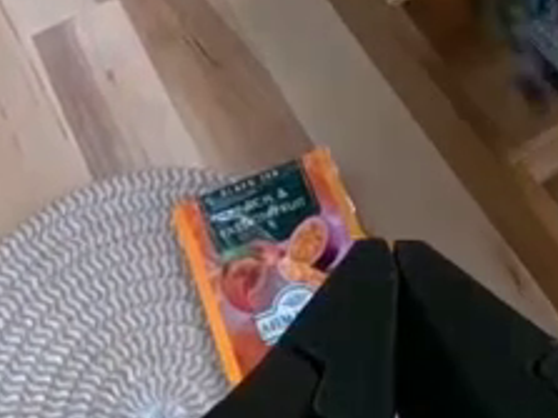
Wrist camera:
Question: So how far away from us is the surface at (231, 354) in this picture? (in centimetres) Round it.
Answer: 30cm.

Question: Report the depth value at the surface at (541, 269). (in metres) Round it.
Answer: 0.29m.

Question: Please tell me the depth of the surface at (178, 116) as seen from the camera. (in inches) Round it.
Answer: 14in.

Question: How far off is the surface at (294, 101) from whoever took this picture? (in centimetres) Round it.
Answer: 35cm.

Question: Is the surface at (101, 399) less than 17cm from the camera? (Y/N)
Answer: N.

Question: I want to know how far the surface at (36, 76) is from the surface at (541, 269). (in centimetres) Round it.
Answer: 24cm.

